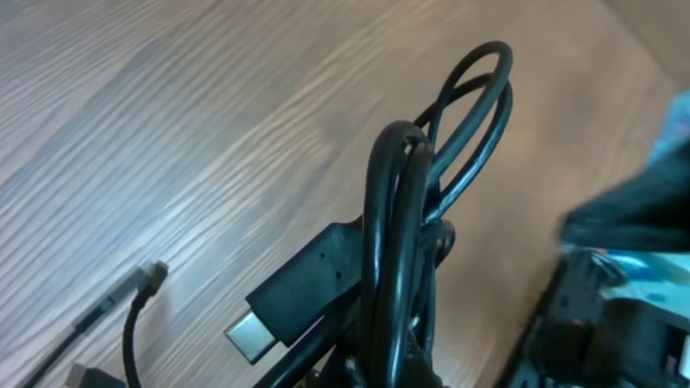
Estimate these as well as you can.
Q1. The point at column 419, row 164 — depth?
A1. 10.0 cm

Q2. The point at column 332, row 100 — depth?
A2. 49.2 cm

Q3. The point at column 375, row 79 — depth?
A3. 51.8 cm

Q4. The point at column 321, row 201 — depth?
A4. 46.2 cm

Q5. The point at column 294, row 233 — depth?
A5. 44.5 cm

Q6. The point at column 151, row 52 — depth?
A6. 43.9 cm

